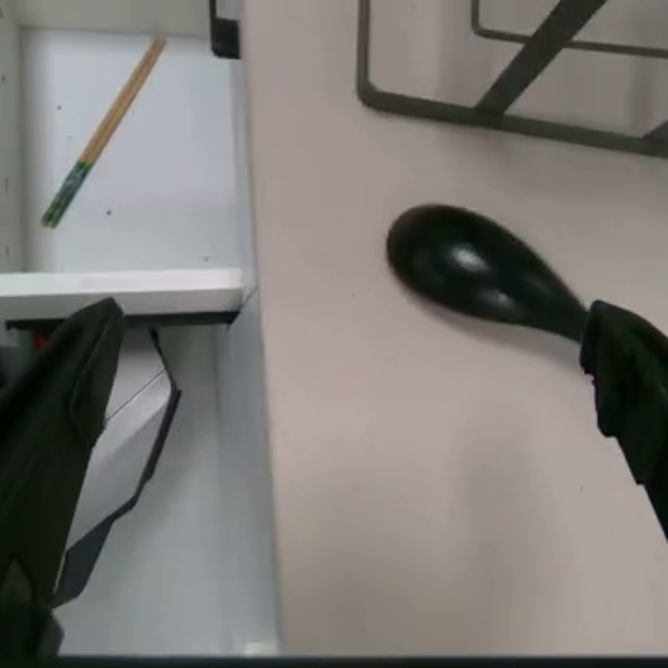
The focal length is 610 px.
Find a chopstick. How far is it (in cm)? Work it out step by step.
Position in the image: (104, 128)
Opposite edges: (47, 225), (161, 39)
Size in the image = √((161 − 47)² + (225 − 39)²) = 218 px
True size ≈ 22.0 cm
Distance from the camera = focal length × true size ÷ size in the image = 610 × 22.0 ÷ 218 = 61.6 cm
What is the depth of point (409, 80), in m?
0.210
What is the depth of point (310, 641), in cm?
19.6
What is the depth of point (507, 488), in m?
0.209
